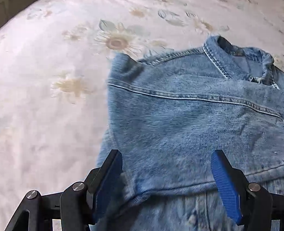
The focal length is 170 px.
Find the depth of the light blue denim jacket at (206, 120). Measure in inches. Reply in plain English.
The light blue denim jacket at (206, 120) is at a depth of 9.0 inches.

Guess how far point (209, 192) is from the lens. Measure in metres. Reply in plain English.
Point (209, 192) has a depth from the camera of 0.175 metres.

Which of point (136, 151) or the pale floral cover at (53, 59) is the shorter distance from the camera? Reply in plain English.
In the depth comparison of point (136, 151) and the pale floral cover at (53, 59), the closer one is point (136, 151).

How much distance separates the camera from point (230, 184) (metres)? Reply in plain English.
From where the picture was taken, point (230, 184) is about 0.074 metres away.

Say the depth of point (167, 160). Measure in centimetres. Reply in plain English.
In camera coordinates, point (167, 160) has a depth of 19.5 centimetres.

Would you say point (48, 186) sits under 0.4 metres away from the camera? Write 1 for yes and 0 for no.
1

